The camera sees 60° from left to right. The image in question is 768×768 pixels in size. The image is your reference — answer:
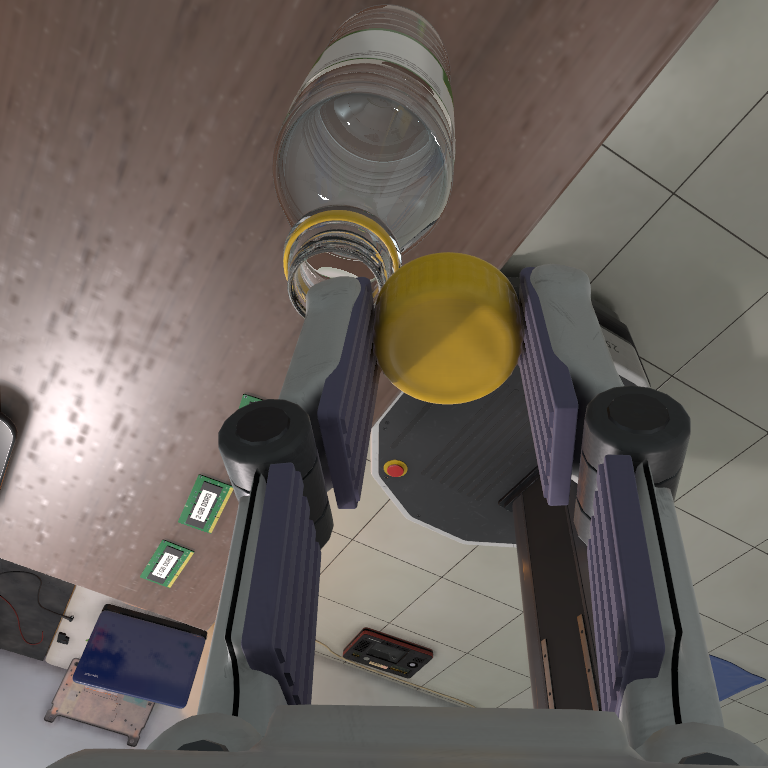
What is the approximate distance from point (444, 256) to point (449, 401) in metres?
0.03

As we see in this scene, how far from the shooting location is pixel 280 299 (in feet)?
1.41

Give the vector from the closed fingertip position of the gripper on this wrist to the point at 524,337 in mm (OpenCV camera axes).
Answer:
(15, -4, -1)

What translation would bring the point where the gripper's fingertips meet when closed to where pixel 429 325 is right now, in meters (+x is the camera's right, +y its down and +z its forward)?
(-0.004, -0.007, -0.002)

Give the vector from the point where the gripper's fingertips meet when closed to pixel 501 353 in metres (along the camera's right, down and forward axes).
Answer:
(0.011, -0.001, 0.001)

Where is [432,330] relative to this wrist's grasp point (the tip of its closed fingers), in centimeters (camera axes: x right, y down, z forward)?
(-0.3, -0.6, -0.2)

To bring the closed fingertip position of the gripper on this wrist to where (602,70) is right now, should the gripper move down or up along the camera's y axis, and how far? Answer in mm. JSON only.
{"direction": "up", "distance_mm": 150}

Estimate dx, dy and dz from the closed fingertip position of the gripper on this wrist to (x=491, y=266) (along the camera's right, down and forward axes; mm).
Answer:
(9, -19, 2)

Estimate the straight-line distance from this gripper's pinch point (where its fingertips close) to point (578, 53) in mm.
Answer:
261

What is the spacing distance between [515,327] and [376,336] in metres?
0.03

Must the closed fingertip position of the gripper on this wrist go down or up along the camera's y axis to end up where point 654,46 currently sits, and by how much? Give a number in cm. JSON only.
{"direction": "up", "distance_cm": 15.8}

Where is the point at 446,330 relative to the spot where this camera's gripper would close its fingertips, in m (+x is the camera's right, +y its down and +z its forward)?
(0.000, -0.006, -0.002)

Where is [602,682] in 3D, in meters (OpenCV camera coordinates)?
(0.029, 0.039, 0.089)

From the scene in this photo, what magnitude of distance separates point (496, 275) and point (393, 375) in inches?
1.16

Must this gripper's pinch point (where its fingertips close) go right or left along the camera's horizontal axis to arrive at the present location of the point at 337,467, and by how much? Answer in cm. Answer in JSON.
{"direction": "left", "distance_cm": 2.1}

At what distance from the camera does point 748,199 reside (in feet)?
3.93

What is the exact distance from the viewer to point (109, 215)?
399 mm

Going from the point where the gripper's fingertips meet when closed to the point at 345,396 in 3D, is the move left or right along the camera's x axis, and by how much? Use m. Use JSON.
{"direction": "left", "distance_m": 0.019}

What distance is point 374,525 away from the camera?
1837mm

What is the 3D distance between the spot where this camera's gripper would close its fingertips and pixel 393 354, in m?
0.01
